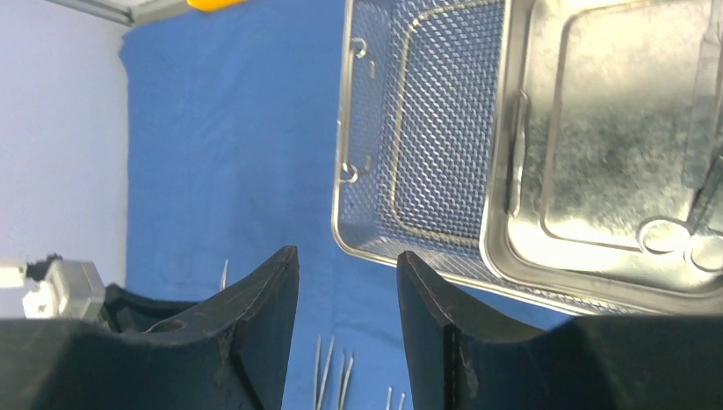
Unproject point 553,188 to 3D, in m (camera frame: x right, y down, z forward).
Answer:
(0.152, -0.013, 0.302)

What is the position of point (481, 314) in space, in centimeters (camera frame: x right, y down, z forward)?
(2.6, 2.4, 8.2)

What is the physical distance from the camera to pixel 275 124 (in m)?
0.49

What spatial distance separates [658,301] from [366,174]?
0.805ft

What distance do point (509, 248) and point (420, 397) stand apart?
251 mm

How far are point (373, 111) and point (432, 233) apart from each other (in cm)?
13.1

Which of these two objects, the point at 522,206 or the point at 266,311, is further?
the point at 522,206

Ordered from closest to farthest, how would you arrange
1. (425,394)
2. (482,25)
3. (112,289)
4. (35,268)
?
(425,394)
(35,268)
(112,289)
(482,25)

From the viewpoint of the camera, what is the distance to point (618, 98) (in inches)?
10.80

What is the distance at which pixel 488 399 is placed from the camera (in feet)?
0.19

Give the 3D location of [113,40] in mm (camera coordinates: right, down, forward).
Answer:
(-498, -330, 752)

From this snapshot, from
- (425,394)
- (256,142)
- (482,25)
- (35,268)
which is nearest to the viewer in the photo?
(425,394)

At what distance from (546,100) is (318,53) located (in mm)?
259

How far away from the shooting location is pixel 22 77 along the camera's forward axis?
64.8 cm

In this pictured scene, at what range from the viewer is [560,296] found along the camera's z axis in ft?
0.84

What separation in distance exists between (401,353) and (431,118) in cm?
24.0

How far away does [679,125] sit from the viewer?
256 millimetres

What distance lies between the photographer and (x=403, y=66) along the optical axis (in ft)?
1.24

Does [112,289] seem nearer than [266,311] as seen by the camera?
No

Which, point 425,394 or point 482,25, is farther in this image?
point 482,25

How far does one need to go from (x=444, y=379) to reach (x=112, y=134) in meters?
0.90

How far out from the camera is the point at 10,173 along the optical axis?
25.71 inches

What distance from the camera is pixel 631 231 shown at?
0.901 feet
